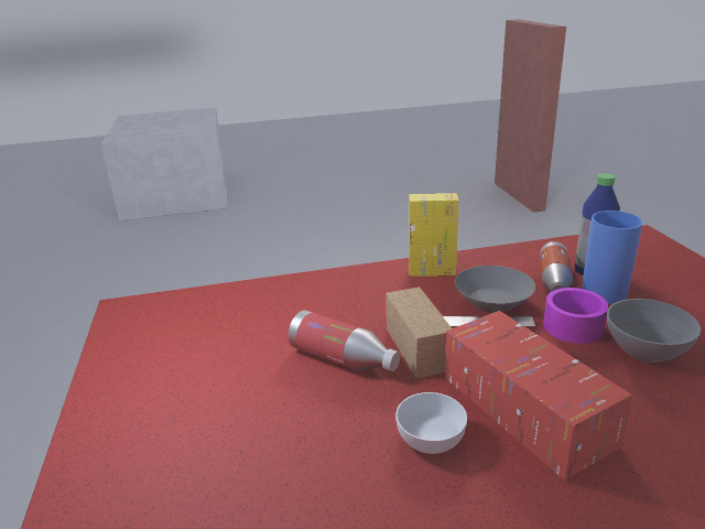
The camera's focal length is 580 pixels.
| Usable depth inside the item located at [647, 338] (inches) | 2.1 |
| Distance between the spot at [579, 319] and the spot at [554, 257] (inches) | 7.9 |
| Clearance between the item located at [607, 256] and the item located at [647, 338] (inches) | 3.3 |
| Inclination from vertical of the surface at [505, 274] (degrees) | 38 |
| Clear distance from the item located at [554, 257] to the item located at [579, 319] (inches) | 0.7 |
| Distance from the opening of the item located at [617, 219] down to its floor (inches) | 5.4 |
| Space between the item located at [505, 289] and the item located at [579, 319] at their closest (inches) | 1.1 |
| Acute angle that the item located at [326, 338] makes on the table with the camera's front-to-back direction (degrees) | 56 |
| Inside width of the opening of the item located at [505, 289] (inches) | 5.3 |
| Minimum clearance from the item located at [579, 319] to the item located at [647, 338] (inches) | 0.3 |
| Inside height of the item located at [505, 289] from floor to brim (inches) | 1.3 |
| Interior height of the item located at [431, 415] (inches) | 1.1 |
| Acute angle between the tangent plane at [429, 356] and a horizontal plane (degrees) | 90 |
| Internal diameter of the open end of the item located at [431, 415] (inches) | 3.4 |
